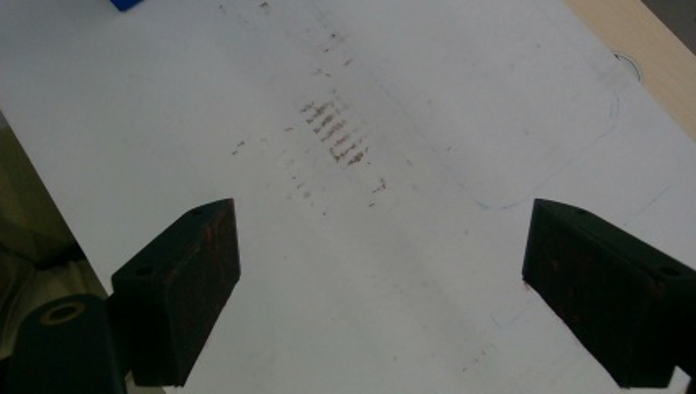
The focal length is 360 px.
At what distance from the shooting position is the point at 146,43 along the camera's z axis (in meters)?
0.357

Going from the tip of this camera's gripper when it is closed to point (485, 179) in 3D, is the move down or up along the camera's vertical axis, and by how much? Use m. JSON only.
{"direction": "up", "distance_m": 0.023}

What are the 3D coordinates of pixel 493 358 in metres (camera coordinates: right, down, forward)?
(0.125, 0.138, 0.302)

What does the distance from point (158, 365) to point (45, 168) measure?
0.361m

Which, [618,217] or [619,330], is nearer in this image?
[619,330]

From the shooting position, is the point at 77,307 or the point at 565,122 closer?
the point at 77,307

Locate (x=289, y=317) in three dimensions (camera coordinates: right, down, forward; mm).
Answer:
(-49, 103, 305)

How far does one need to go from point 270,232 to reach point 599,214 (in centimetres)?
30.8

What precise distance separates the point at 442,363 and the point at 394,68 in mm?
280

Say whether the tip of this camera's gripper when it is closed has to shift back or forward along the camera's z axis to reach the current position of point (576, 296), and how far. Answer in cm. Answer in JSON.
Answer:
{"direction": "back", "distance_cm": 3.3}

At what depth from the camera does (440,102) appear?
35.4cm

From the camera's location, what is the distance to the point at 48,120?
1.101 ft

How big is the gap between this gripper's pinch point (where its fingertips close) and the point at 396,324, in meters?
0.222

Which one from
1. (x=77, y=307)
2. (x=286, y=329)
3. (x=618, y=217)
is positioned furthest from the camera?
(x=618, y=217)

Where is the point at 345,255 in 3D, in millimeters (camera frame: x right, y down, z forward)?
(-1, 52, 318)

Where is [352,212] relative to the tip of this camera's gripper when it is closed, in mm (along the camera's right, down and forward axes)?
(-4, 7, 214)

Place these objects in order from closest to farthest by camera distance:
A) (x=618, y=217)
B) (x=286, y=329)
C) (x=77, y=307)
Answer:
(x=77, y=307), (x=286, y=329), (x=618, y=217)

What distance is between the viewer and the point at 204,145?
13.27 inches

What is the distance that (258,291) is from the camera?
309mm

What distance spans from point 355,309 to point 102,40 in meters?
0.361

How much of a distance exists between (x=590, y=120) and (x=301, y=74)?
11.51 inches

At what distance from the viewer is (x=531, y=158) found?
0.344 metres

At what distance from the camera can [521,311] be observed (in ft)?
1.022

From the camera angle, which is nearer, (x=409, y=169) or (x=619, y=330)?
(x=619, y=330)

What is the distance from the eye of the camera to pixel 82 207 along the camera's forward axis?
321 millimetres

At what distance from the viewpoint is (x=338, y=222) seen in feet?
1.064

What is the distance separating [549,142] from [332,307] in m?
0.261
